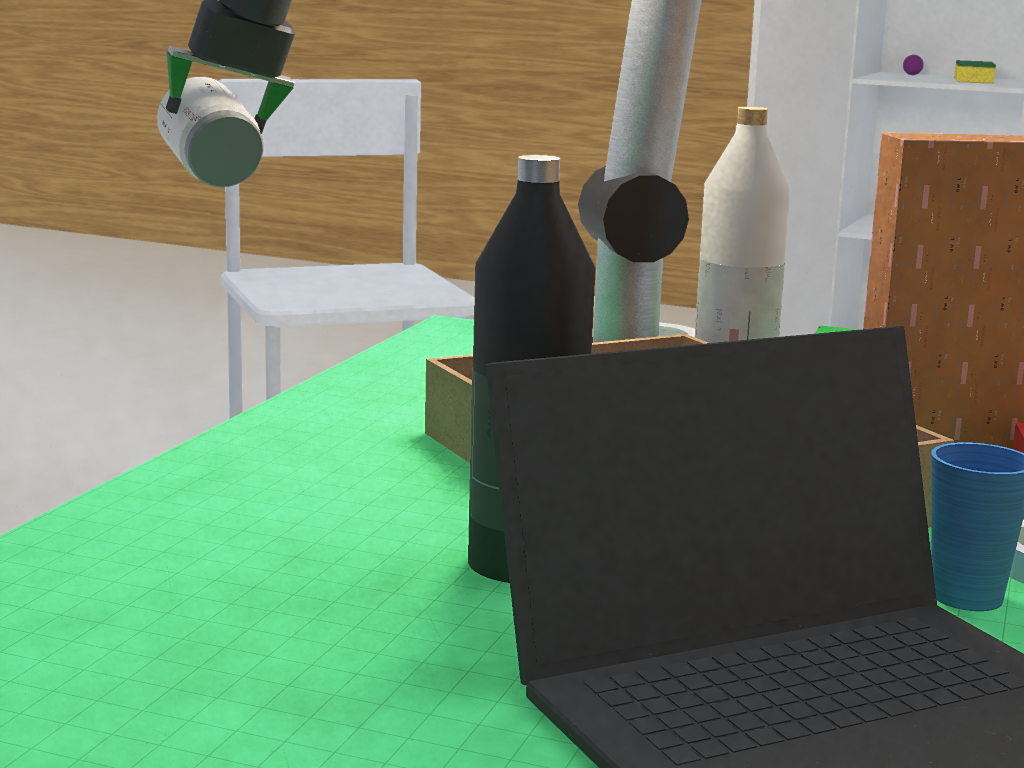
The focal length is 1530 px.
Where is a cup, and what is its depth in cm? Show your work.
Location: (975, 522)
Endpoints: (977, 443), (977, 610)
Size in pixels = 610 - 443 = 167 px
Real size ≈ 12.5 cm
Distance = focal length · real size / size in pixels = 1530 · 12.5 / 167 = 114.5 cm
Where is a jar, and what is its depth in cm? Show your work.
Location: (212, 133)
Endpoints: (182, 92), (245, 178)
Size in pixels = √((245 - 182)² + (178 - 92)²) = 107 px
Real size ≈ 10.7 cm
Distance = focal length · real size / size in pixels = 1530 · 10.7 / 107 = 153.0 cm
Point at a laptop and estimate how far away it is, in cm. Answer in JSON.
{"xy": [739, 561], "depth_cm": 102.9}
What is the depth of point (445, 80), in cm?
531.1
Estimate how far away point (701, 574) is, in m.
1.016
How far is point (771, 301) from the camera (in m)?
1.575
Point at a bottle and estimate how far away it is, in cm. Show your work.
Location: (743, 238)
Endpoints: (702, 222), (787, 228)
Size in pixels = √((787 - 702)² + (228 - 222)²) = 85 px
Real size ≈ 8.7 cm
Distance = focal length · real size / size in pixels = 1530 · 8.7 / 85 = 156.6 cm
